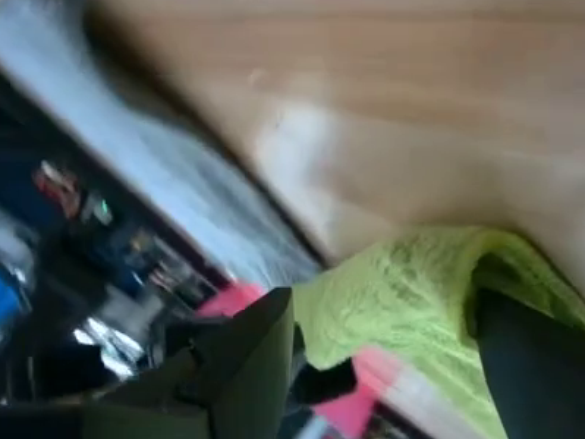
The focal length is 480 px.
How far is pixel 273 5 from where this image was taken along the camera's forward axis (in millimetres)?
91

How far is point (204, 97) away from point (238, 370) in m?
0.11

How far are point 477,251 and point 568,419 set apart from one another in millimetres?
40

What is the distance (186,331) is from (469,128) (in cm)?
20.6

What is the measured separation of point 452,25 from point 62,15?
15.1 cm

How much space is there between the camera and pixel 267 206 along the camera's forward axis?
202mm

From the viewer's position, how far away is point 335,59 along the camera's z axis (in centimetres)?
9.1

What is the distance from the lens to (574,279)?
0.297 ft

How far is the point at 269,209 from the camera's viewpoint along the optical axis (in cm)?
20.4

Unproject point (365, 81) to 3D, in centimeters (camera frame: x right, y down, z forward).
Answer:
(1.4, -2.6, 8.9)

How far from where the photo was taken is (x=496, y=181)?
0.08 meters

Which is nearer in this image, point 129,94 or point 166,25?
point 166,25

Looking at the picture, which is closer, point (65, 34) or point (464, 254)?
point (464, 254)

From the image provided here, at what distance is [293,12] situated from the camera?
88mm

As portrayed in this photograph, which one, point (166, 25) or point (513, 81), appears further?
point (166, 25)

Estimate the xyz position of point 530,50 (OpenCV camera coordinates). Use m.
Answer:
(0.030, -0.022, 0.058)

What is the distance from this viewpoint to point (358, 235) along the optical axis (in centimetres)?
15.6

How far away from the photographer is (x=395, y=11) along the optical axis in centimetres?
7.0

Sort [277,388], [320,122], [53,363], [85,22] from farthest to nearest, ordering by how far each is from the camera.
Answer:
1. [53,363]
2. [85,22]
3. [320,122]
4. [277,388]

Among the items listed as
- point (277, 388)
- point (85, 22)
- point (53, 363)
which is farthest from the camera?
point (53, 363)

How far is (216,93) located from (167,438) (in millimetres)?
113

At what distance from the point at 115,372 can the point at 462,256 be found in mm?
199

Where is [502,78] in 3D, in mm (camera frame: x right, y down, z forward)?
(30, -20, 65)
